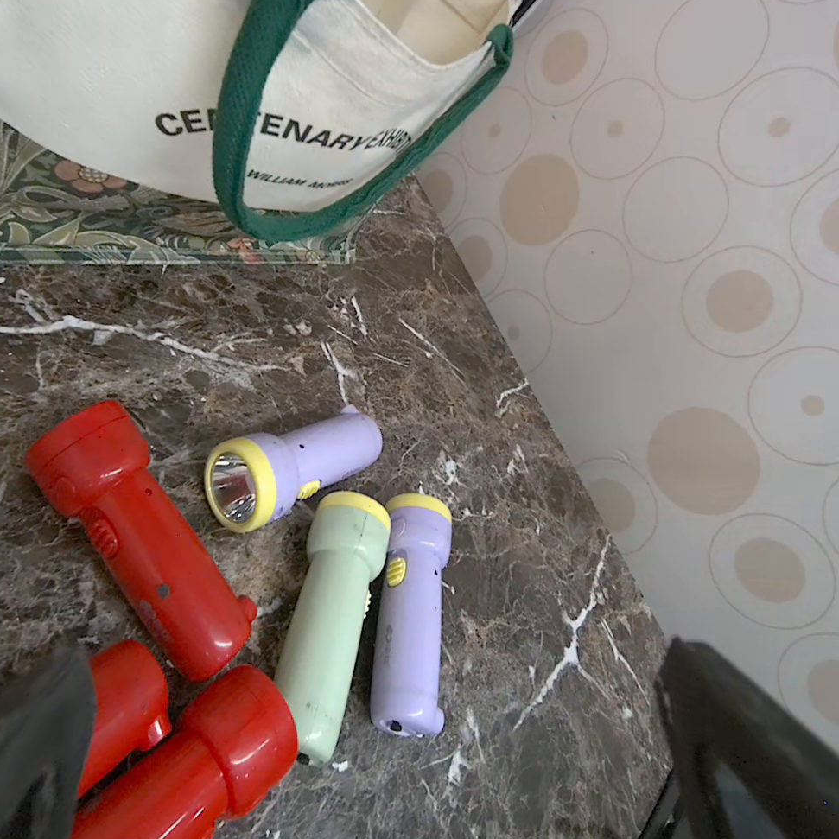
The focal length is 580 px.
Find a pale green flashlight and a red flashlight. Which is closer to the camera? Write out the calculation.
Pale green flashlight: at (351, 520), depth ≈ 32.2 cm
Red flashlight: at (92, 460), depth ≈ 24.6 cm
Depths: 24.6 < 32.2
Answer: red flashlight
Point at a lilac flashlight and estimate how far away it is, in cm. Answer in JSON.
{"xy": [420, 520], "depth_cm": 35.9}
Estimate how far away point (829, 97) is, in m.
0.533
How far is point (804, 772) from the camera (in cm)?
6.7
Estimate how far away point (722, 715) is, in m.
0.080
